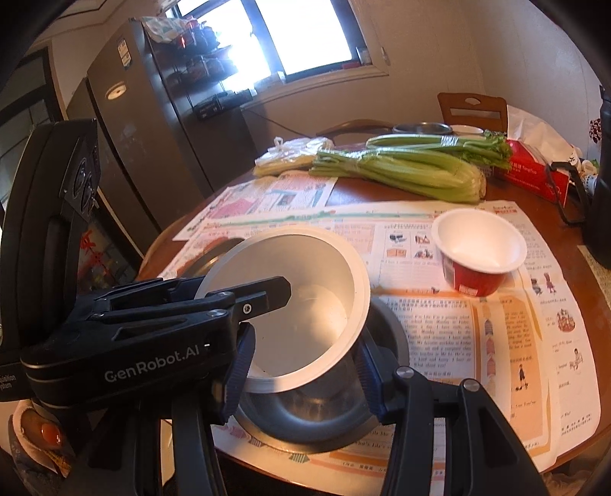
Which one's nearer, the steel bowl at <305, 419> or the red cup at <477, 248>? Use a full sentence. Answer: Between the steel bowl at <305, 419> and the red cup at <477, 248>, the one closer to the camera is the steel bowl.
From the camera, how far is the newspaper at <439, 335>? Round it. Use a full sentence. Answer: The range from the camera to the newspaper at <439, 335> is 18 cm.
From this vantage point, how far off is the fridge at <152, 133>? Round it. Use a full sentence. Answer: The estimated depth of the fridge at <152, 133> from the camera is 77 cm.
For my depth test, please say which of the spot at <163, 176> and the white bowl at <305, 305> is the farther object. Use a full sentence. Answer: Of the spot at <163, 176> and the white bowl at <305, 305>, the more distant from the viewpoint is the spot at <163, 176>.
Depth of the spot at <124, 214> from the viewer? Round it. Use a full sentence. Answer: The distance from the camera to the spot at <124, 214> is 121 cm.
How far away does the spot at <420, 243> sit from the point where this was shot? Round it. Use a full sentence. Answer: The camera sees the spot at <420, 243> at a depth of 27 cm.
